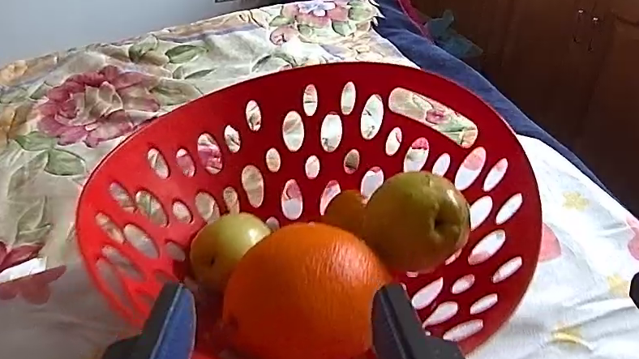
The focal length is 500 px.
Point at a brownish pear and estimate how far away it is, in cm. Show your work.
Location: (416, 209)
Edges: (384, 183), (447, 259)
Size in the image = sqrt((447 - 384)**2 + (259 - 183)**2) = 99 px
True size ~ 5.4 cm
Depth = focal length * true size / size in the image = 500 * 5.4 / 99 = 27.3 cm
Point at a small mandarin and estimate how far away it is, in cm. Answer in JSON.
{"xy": [346, 209], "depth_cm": 29.7}
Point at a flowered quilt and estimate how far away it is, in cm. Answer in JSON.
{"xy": [29, 119], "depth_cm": 93.4}
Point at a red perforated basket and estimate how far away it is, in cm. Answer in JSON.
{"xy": [499, 182], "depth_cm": 27.0}
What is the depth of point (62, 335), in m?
0.28
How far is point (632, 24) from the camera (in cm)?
104.1
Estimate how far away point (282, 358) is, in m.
0.22
